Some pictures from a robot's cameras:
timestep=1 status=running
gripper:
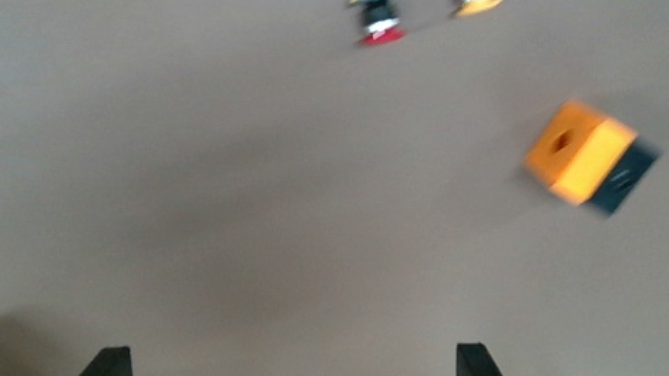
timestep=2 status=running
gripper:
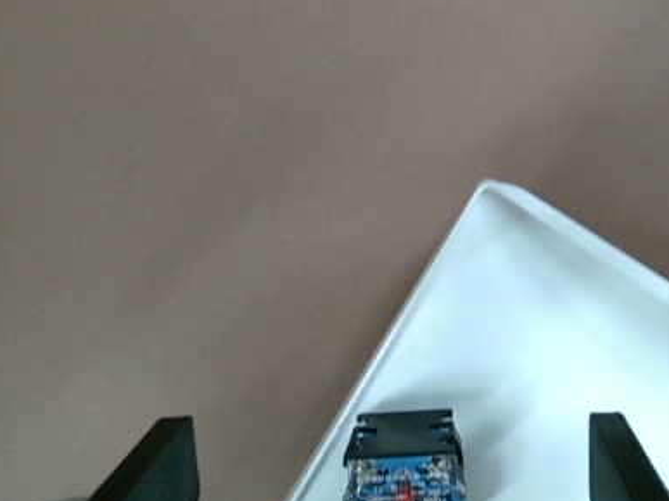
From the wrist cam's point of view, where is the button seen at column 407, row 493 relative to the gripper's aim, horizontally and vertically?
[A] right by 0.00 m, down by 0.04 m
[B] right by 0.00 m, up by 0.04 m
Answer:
A
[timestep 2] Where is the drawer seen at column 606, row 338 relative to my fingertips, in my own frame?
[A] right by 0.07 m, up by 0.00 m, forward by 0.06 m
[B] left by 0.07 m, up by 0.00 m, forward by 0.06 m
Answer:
A
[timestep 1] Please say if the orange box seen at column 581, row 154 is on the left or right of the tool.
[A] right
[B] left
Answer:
A
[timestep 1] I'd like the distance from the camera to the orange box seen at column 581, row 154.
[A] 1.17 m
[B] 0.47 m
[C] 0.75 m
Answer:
B
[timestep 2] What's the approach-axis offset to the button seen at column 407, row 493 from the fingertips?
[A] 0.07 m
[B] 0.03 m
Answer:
B
